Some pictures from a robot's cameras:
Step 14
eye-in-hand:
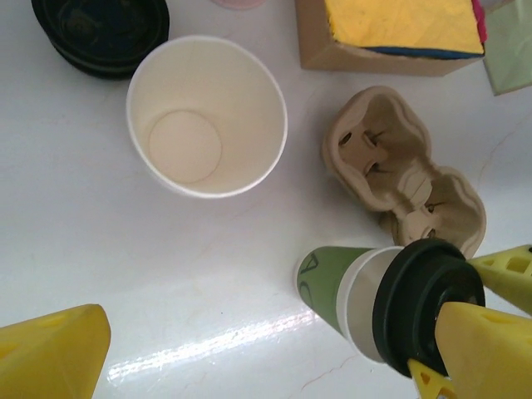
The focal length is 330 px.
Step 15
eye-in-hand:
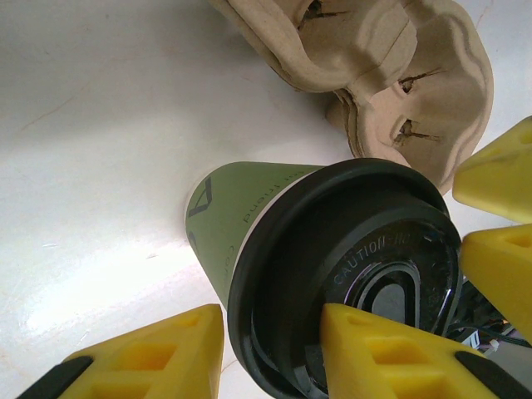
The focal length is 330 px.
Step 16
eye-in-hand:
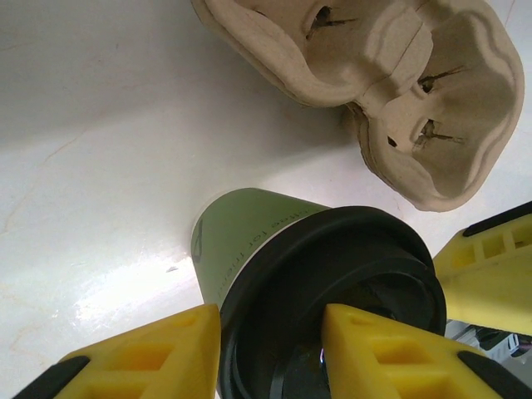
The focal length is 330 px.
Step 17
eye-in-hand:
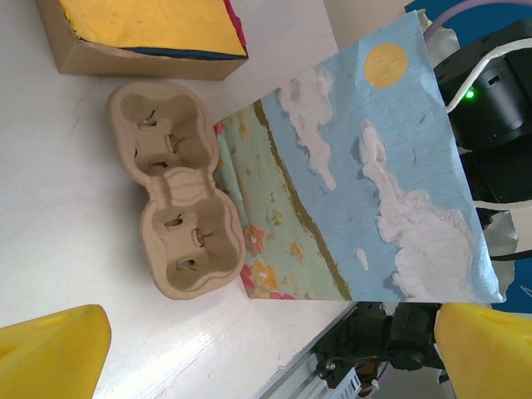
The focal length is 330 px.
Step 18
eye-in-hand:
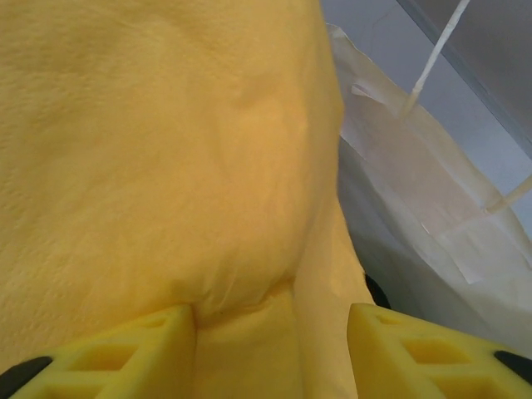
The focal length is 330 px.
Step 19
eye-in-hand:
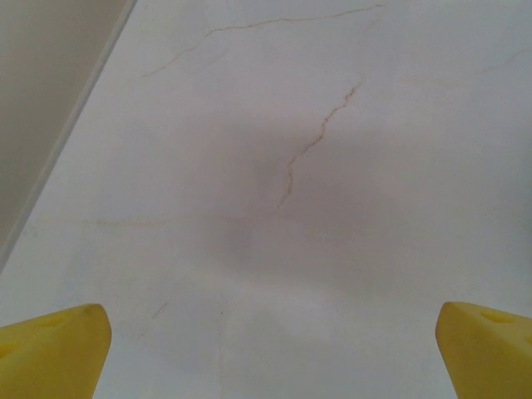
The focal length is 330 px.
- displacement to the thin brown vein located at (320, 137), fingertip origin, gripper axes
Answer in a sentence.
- Shift 3.1 cm right, 1.8 cm up and 13.2 cm forward.
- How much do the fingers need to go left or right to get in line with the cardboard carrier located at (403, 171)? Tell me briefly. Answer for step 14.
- Approximately 13.3 cm right.
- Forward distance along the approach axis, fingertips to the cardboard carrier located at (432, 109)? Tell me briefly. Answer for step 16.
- 16.6 cm or so.
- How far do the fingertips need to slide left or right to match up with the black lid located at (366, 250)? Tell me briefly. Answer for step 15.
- Maybe 2.7 cm right.
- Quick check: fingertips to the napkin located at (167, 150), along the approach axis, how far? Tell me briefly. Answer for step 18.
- Something like 1.9 cm.
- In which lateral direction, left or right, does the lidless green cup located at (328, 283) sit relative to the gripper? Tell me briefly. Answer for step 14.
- Right, that's it.
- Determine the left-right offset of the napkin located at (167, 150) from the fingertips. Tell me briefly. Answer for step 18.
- 3.0 cm left, roughly.
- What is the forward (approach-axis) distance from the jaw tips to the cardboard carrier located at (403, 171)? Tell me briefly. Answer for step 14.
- 23.5 cm or so.
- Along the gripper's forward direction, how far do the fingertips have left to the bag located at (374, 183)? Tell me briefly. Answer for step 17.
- 15.9 cm along the approach axis.
